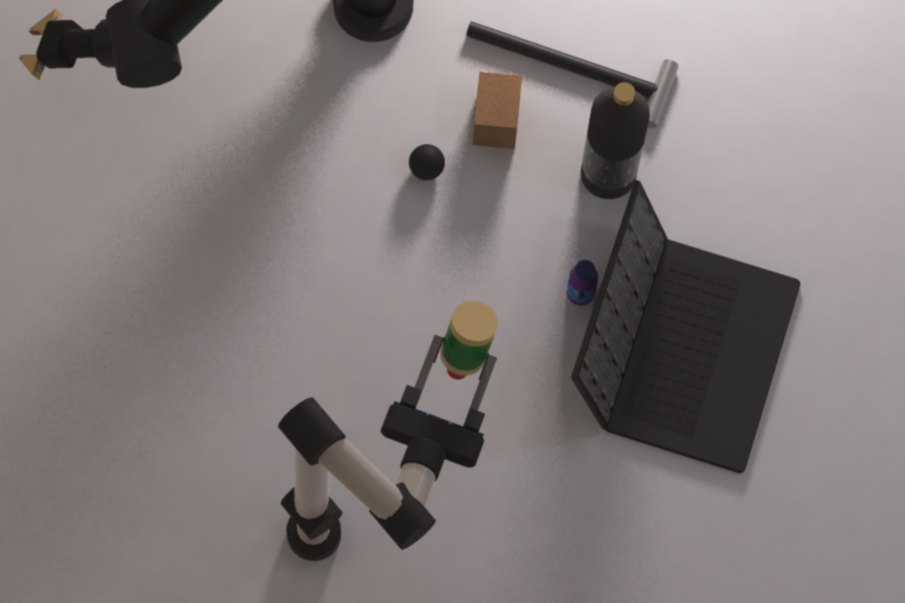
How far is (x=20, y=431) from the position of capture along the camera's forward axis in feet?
13.594

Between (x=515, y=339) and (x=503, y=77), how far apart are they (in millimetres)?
409

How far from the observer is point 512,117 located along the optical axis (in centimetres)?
424.6

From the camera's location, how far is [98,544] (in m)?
4.088

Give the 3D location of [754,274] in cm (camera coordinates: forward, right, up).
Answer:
(424.2, 46.5, 4.1)

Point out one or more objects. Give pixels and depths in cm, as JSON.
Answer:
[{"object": "bottle", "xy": [468, 338], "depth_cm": 376.4}, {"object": "box", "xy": [497, 110], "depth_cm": 425.0}]

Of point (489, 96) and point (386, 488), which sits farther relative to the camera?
point (489, 96)

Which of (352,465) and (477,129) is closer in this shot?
(352,465)

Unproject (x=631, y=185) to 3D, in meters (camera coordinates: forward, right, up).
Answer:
(4.276, 0.277, 0.181)

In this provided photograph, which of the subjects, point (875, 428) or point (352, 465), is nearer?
point (352, 465)

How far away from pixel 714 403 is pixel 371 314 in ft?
1.767

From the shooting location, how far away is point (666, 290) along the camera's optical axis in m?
4.229

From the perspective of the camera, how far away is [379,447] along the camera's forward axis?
13.609 ft

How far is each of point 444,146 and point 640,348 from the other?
1.474 feet

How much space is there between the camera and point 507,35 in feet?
14.295

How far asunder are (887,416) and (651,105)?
0.610 m

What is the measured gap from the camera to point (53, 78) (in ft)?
14.241

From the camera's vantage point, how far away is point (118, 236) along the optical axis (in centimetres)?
425.3
